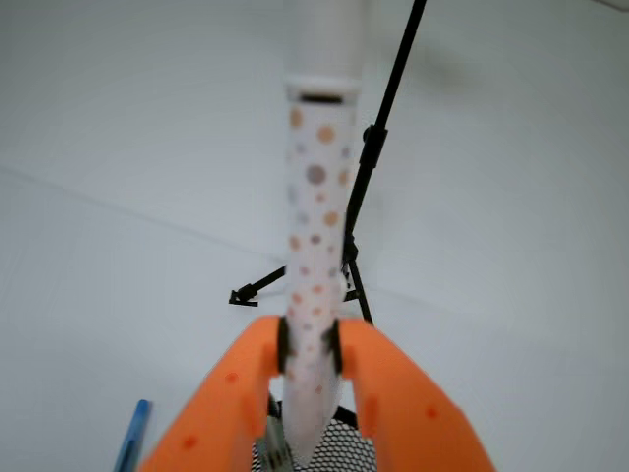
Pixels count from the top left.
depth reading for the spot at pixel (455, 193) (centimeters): 43.6
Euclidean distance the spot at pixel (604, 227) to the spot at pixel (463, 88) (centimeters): 25.9
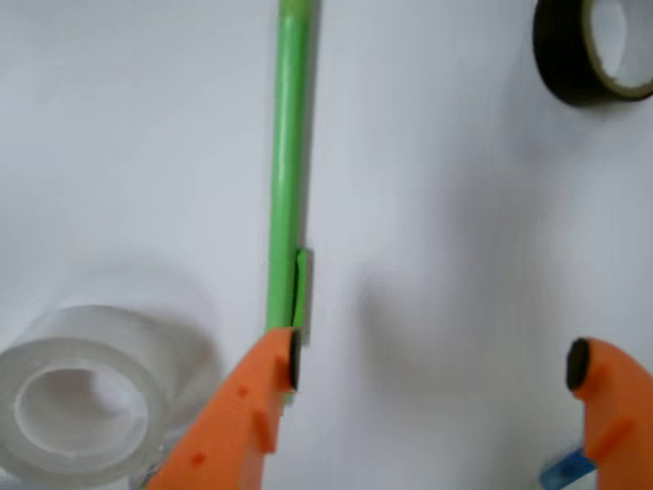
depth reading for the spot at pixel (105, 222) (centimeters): 9.6
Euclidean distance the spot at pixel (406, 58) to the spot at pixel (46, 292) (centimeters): 12.5
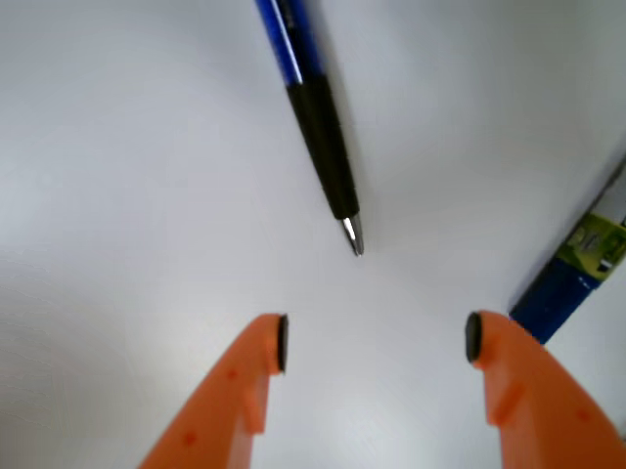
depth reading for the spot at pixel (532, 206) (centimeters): 13.6
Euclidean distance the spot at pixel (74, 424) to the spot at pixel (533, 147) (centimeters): 21.8
